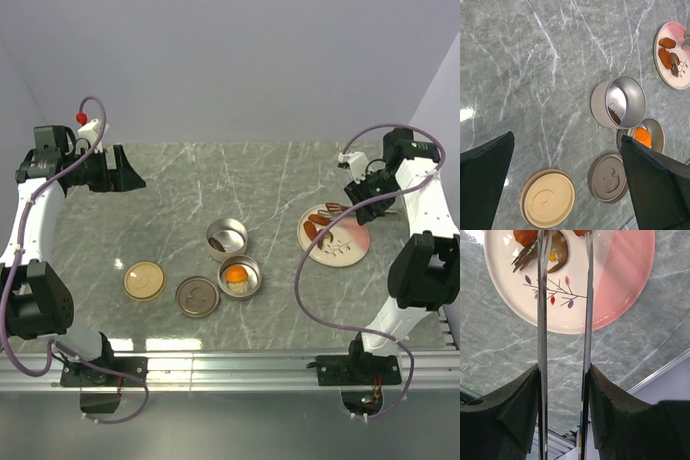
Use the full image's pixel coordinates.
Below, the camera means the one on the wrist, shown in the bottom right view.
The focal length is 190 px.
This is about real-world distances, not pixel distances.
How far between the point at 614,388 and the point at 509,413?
50mm

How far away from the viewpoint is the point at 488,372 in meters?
0.356

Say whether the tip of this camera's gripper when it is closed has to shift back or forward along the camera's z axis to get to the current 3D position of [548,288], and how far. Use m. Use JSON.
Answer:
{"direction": "forward", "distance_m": 0.111}

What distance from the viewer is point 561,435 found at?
47.0 cm

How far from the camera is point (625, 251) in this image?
0.233 m

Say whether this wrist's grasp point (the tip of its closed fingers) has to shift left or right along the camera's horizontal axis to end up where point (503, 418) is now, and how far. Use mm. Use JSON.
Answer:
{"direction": "left", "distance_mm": 17}

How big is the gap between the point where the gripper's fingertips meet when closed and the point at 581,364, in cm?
19.4

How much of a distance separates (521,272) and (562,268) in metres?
0.056

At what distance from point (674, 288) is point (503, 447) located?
282 mm

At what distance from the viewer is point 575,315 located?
281mm

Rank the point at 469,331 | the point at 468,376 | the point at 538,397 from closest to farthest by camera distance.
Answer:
1. the point at 538,397
2. the point at 469,331
3. the point at 468,376

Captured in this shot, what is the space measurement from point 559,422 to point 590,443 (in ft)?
0.295

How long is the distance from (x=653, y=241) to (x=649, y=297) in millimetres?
76

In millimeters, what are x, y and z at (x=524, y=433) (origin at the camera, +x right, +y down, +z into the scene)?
(-26, 46, 98)

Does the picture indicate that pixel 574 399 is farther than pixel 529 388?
Yes

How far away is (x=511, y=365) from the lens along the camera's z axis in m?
0.345

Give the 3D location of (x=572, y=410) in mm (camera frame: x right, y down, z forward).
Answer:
(-6, 143, 412)

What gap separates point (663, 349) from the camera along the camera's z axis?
1.056 feet

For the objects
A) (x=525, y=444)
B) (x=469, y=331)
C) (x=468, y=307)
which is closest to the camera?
(x=525, y=444)

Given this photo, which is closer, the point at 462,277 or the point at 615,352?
the point at 462,277

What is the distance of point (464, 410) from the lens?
44 millimetres

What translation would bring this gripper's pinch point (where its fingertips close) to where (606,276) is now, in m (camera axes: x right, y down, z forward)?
(0.050, -0.108, 0.101)

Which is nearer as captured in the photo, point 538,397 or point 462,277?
point 538,397

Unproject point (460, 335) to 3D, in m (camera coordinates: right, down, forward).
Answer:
(-0.194, -0.017, 0.312)

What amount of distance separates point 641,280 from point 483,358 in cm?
29.0

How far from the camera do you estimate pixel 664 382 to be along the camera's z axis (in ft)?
1.142

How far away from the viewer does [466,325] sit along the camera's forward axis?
11.92 inches
